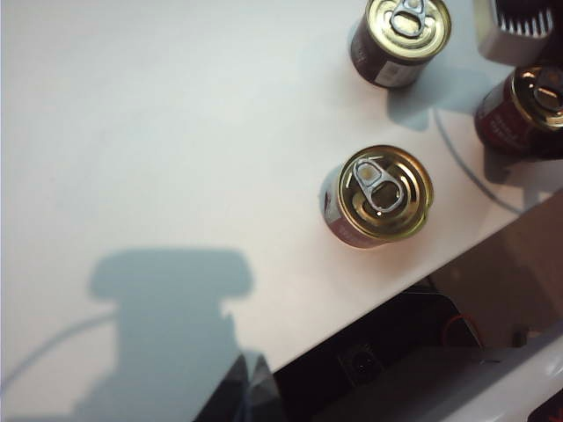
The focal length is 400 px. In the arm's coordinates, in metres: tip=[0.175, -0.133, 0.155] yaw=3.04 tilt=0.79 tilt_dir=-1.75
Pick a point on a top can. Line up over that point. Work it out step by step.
Top can: at (411, 30)
Going straight down, the gripper lands at: (250, 345)
Gap right in the image ~ 0.087 m
Gap up in the image ~ 0.184 m
Image right, in the arm's axes = (cos(yaw), sin(yaw)) = (cos(3.04), sin(3.04)) = (-0.995, 0.101)
Image up, in the arm's axes = (-sin(yaw), cos(yaw)) = (-0.101, -0.995)
Move = gap right * image right + gap up * image up = 0.087 * (-0.995, 0.101) + 0.184 * (-0.101, -0.995) = (-0.105, -0.174) m
New position = tip + move = (0.175, -0.133) + (-0.105, -0.174) = (0.070, -0.307) m
Length of the move = sqrt((-0.105)**2 + (-0.174)**2) = 0.203 m
Lined up to begin with (within 0.02 m)? 0.203 >= 0.02, so no
